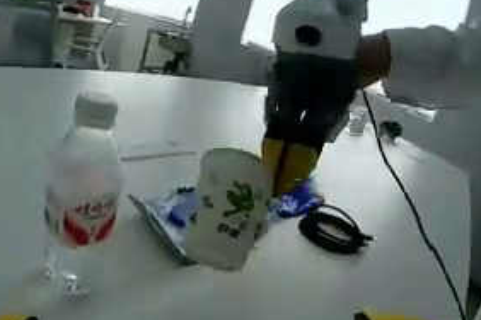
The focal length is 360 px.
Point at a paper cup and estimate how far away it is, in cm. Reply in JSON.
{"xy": [226, 228], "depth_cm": 25.8}
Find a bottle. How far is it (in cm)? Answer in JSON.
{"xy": [86, 164], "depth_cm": 24.8}
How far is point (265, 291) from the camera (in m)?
0.372
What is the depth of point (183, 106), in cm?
101.1
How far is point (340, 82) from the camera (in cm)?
29.6
